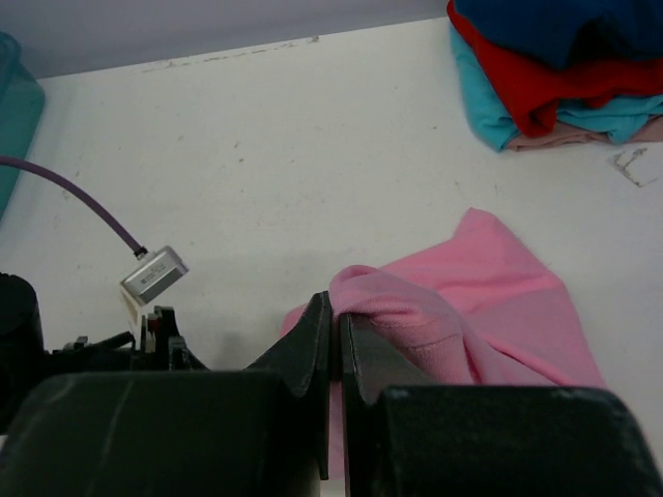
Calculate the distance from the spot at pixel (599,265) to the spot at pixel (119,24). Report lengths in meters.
0.710 m.
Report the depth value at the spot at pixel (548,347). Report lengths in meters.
0.351 m.
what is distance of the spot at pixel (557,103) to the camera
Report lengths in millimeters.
399 mm.
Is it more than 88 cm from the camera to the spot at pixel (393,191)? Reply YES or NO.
NO.
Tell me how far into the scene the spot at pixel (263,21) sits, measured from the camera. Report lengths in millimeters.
587 mm.
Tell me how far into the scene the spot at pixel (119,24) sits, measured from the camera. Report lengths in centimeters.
59.9 cm.
